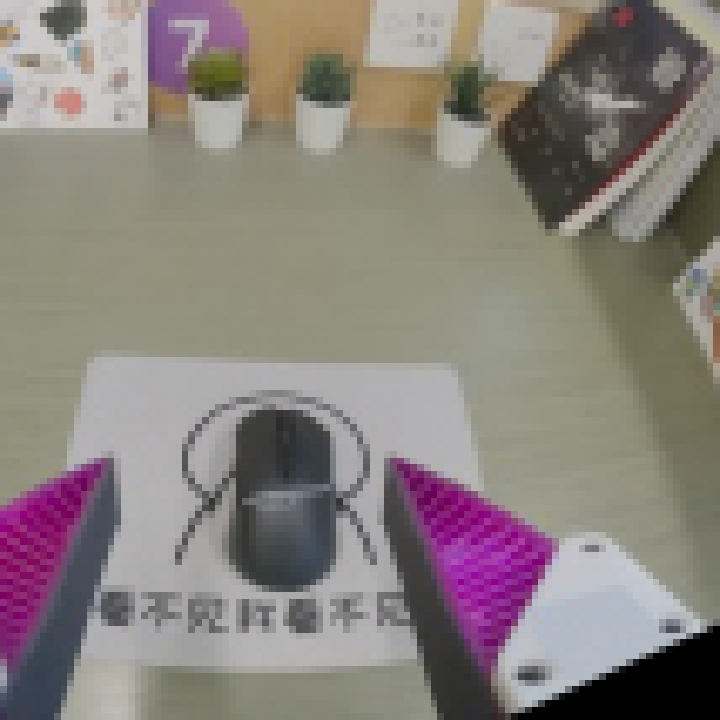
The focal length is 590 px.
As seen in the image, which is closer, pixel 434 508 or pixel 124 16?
pixel 434 508

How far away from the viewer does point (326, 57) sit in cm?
49.4

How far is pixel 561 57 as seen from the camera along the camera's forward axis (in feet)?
1.81

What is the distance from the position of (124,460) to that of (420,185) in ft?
1.23

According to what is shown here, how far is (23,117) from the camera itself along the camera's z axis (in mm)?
492

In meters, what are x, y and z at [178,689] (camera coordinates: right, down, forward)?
(-0.083, 0.180, 0.264)

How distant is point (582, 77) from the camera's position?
528 mm

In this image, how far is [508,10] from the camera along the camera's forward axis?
0.51 m

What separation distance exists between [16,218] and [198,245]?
165mm

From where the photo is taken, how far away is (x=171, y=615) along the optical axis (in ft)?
0.94

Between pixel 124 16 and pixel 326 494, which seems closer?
pixel 326 494

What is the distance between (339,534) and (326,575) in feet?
0.09

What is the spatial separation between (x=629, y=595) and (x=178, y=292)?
38.7cm

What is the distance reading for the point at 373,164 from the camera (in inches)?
21.97

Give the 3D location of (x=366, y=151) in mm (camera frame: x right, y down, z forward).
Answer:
(11, -209, 572)

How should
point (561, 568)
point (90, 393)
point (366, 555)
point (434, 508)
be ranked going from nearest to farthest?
1. point (561, 568)
2. point (434, 508)
3. point (366, 555)
4. point (90, 393)

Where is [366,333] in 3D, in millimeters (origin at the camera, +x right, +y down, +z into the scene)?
(5, -19, 431)

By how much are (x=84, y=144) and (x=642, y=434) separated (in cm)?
56.6

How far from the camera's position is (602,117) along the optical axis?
50.3cm

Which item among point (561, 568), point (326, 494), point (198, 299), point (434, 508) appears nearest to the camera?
point (561, 568)

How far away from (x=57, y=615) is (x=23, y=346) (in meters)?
0.33

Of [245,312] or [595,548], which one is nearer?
[595,548]

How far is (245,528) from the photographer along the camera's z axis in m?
0.30
